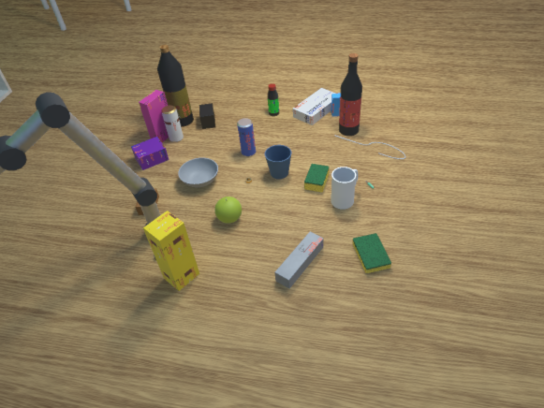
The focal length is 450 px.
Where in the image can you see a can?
[246,137]

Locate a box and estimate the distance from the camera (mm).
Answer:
[299,259], 1225 mm

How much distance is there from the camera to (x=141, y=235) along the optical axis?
1387 millimetres

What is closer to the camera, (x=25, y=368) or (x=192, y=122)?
(x=25, y=368)

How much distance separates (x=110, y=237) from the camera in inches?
54.75

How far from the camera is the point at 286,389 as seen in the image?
1.020 meters

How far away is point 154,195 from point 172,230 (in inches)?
7.65

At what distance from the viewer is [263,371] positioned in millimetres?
1054

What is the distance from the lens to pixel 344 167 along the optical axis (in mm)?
1374

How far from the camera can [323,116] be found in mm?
1761

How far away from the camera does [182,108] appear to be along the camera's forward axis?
172.3cm

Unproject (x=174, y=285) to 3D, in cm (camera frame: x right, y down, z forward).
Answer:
(-26.5, 22.3, 122.9)

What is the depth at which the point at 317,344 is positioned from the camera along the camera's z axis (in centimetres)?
109.1

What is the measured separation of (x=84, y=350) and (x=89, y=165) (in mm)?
752

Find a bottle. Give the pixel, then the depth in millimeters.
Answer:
(174, 85), 1652 millimeters

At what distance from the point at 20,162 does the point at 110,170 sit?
0.650 ft

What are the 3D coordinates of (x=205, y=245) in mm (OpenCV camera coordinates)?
(-197, 124, 1340)

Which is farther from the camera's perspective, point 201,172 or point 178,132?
point 178,132

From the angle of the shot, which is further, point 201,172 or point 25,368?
point 201,172

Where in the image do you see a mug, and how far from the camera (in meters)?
(344, 190), 1.347 meters

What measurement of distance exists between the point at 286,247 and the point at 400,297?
34.8 centimetres
